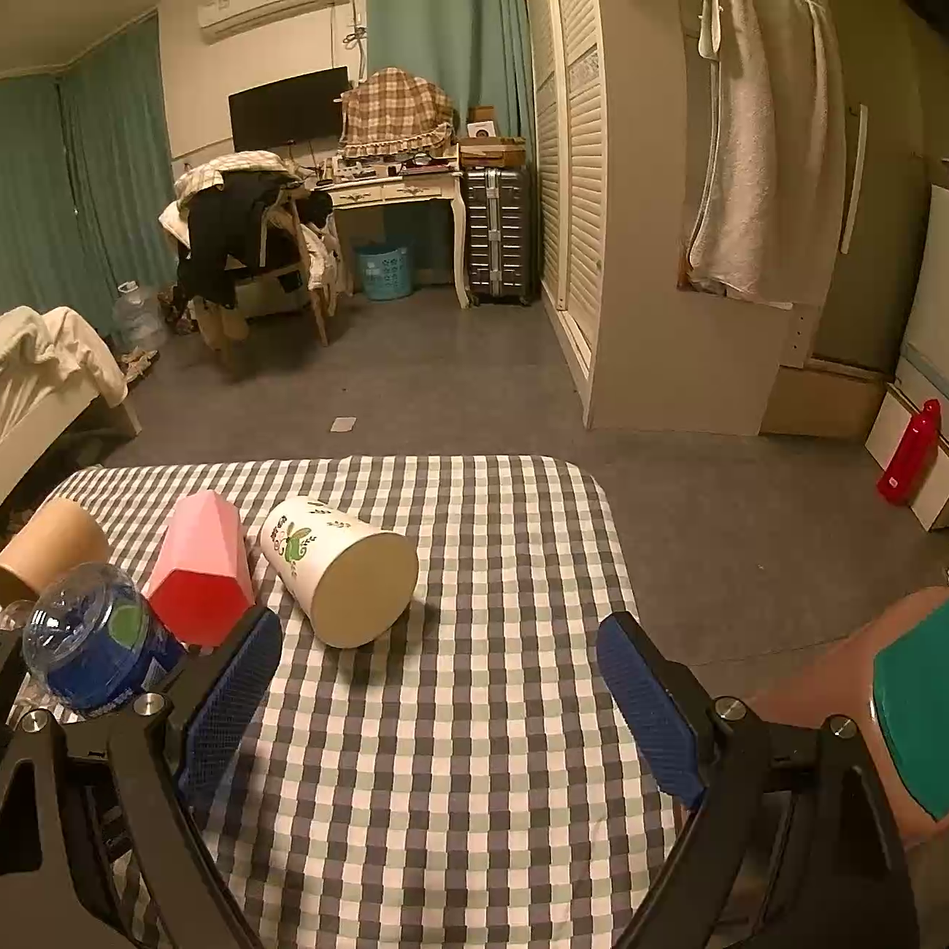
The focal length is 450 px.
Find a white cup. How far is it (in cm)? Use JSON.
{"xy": [339, 577], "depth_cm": 21.4}
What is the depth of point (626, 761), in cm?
18.0
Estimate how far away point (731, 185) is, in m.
0.71
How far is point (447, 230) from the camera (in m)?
2.15
